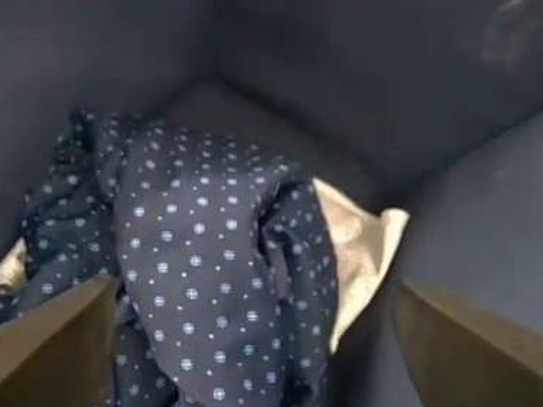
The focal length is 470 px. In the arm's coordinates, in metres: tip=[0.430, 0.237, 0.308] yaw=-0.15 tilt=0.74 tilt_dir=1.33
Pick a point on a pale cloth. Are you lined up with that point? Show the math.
Pale cloth: pixel (366, 244)
Spot straight below the gripper: (222, 356)
Gap right in the picture ~ 0.125 m
Gap up in the picture ~ 0.101 m
Picture right, in the arm's axes = (cos(yaw), sin(yaw)) = (cos(-0.15), sin(-0.15)) = (0.989, -0.149)
Picture up, in the arm's axes = (-sin(yaw), cos(yaw)) = (0.149, 0.989)
Move = gap right * picture right + gap up * picture up = 0.125 * (0.989, -0.149) + 0.101 * (0.149, 0.989) = (0.139, 0.081) m
New position = tip + move = (0.430, 0.237) + (0.139, 0.081) = (0.569, 0.318) m
Length of the move = sqrt(0.139**2 + 0.081**2) = 0.161 m
Lined up (within 0.02 m)? 0.161 >= 0.02, so no
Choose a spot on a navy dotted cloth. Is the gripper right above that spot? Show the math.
Navy dotted cloth: pixel (214, 267)
Spot straight below the gripper: (222, 356)
Gap right in the picture ~ -0.004 m
Gap up in the picture ~ 0.037 m
Picture right, in the arm's axes = (cos(yaw), sin(yaw)) = (cos(-0.15), sin(-0.15)) = (0.989, -0.149)
Picture up, in the arm's axes = (-sin(yaw), cos(yaw)) = (0.149, 0.989)
Move = gap right * picture right + gap up * picture up = -0.004 * (0.989, -0.149) + 0.037 * (0.149, 0.989) = (0.002, 0.037) m
New position = tip + move = (0.430, 0.237) + (0.002, 0.037) = (0.432, 0.274) m
Length of the move = sqrt(0.002**2 + 0.037**2) = 0.037 m
Lined up (within 0.02 m)? 0.037 >= 0.02, so no
